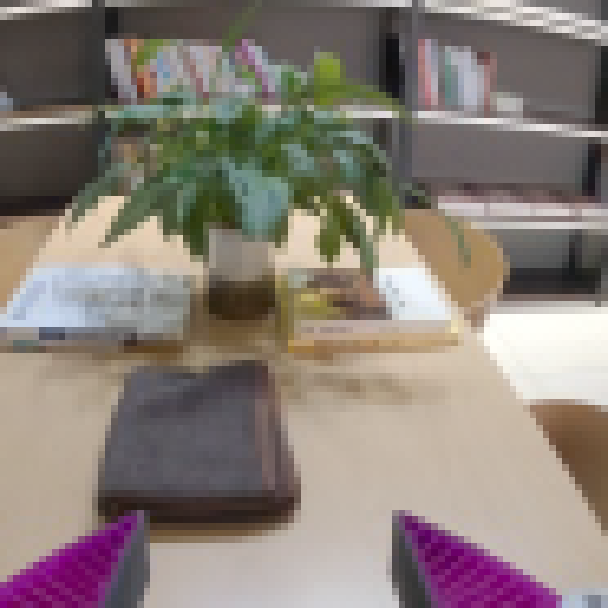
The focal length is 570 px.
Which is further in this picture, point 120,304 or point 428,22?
point 428,22

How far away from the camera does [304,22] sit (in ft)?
6.60

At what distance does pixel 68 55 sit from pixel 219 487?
2.04m

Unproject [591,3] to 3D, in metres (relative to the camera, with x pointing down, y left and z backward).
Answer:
(-1.332, -1.317, -2.061)

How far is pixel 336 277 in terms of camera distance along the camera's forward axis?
2.694ft

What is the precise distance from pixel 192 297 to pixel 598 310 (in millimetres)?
2299

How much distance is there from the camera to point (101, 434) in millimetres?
565

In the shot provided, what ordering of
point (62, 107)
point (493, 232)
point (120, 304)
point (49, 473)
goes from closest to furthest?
point (49, 473) < point (120, 304) < point (62, 107) < point (493, 232)

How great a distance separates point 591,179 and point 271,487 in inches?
103.26

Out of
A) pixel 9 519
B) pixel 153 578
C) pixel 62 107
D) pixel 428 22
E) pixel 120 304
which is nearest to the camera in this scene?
pixel 153 578

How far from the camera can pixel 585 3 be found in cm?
206.0

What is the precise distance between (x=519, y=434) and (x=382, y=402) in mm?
162

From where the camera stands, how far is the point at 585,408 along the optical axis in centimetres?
67.3

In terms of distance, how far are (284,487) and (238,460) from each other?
0.156 ft

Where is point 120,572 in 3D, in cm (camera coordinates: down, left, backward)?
(6.3, 4.2, -11.8)

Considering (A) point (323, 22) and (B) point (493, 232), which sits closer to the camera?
(A) point (323, 22)

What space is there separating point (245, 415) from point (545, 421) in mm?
401

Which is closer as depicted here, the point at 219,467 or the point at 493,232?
the point at 219,467

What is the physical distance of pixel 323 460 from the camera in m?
0.56

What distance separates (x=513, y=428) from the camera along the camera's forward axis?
0.60m

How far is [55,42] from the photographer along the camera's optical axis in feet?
6.26

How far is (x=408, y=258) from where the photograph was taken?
1.00 metres

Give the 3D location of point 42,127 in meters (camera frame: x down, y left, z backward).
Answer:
(-0.721, 1.052, -2.076)
